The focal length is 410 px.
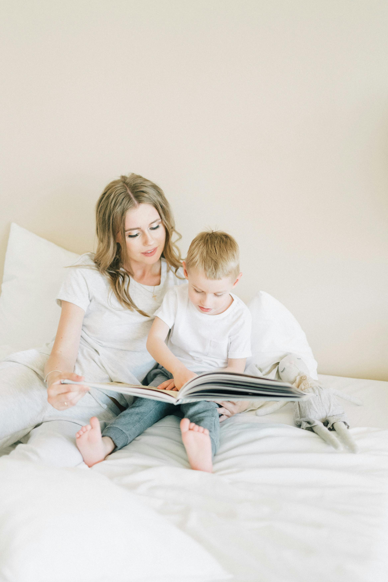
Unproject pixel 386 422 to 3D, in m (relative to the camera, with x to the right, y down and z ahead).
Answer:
(0.54, 0.37, 1.16)

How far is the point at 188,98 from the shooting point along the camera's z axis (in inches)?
61.1

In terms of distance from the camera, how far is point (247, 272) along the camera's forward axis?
5.28 feet

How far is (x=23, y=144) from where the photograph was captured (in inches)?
69.2

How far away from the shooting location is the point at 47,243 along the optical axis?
67.4 inches

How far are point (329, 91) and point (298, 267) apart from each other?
0.62 meters

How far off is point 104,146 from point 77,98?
0.75 ft

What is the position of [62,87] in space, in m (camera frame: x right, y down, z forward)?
(-0.54, -0.83, 1.68)

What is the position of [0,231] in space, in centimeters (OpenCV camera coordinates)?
(-88, -27, 186)

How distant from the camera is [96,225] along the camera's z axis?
1403mm

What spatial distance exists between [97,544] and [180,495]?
0.27 m

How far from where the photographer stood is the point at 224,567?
61 centimetres

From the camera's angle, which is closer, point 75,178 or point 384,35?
point 384,35

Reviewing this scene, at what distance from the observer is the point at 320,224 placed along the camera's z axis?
1.50 m

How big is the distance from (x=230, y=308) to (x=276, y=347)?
251 millimetres

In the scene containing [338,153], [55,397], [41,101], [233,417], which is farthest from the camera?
[41,101]

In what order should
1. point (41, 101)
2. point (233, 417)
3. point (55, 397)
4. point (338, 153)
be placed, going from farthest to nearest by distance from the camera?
1. point (41, 101)
2. point (338, 153)
3. point (233, 417)
4. point (55, 397)

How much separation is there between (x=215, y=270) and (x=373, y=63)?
920mm

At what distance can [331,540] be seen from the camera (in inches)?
26.4

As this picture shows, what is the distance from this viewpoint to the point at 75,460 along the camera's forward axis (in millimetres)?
920

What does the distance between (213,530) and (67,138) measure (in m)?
1.56

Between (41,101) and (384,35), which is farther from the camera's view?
(41,101)

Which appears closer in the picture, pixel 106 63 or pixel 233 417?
pixel 233 417
